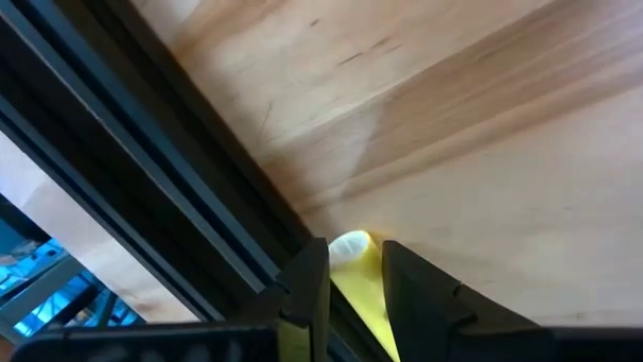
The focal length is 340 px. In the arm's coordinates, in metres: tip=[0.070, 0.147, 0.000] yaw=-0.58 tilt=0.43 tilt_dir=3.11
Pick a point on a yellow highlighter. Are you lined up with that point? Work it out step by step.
Yellow highlighter: pixel (354, 258)
Going straight down, the gripper lands at: (362, 250)
Gap right in the picture ≈ -0.002 m
Gap up in the picture ≈ -0.004 m
Picture right, in the arm's axes = (cos(yaw), sin(yaw)) = (cos(-0.58), sin(-0.58)) = (0.836, -0.548)
Picture up, in the arm's axes = (-sin(yaw), cos(yaw)) = (0.548, 0.836)
Move = gap right × picture right + gap up × picture up = -0.002 × (0.836, -0.548) + (-0.004) × (0.548, 0.836) = (-0.004, -0.002) m
Target = tip + move = (0.070, 0.147) + (-0.004, -0.002) = (0.066, 0.145) m
Length of the move = √((-0.004)² + (-0.002)²) = 0.004 m
Lined up (within 0.02 m)? 0.004 < 0.02, so yes
